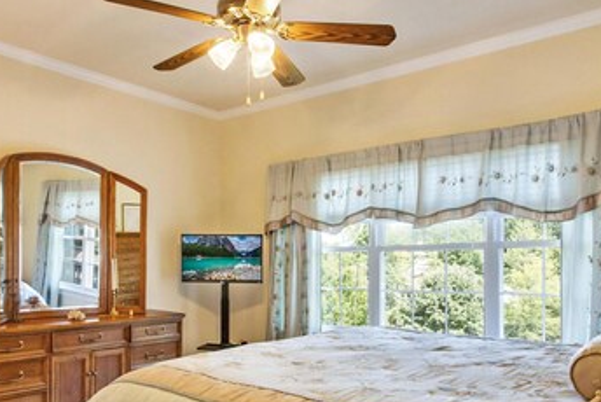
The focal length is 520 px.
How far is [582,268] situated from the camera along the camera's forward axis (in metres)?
3.40

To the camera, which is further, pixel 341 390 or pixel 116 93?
pixel 116 93

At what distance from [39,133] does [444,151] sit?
9.79 ft

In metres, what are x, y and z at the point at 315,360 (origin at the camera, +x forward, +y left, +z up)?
(2.05, -0.06, -0.65)

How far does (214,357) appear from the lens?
1.99 m

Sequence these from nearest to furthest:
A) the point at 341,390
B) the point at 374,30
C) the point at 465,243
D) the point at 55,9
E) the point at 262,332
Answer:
1. the point at 341,390
2. the point at 374,30
3. the point at 55,9
4. the point at 465,243
5. the point at 262,332

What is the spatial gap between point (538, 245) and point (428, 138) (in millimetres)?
1058

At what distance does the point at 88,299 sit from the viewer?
3.83 meters

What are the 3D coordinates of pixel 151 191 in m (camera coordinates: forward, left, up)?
(4.59, 1.35, 0.08)

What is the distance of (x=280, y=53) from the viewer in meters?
2.66

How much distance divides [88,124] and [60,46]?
679 mm

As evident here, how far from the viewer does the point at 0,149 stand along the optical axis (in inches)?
141

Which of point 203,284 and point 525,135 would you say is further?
point 203,284

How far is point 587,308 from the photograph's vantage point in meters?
3.32

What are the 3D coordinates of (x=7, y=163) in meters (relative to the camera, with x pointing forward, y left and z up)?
(3.43, 2.00, 0.25)

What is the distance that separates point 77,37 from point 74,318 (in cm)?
194

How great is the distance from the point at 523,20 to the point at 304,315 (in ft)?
8.66

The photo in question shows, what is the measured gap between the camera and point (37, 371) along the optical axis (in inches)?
125

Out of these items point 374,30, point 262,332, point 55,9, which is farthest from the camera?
point 262,332

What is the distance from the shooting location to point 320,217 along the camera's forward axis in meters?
4.42

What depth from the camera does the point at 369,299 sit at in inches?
167

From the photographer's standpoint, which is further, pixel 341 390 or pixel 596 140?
pixel 596 140

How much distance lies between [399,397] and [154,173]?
3633 millimetres
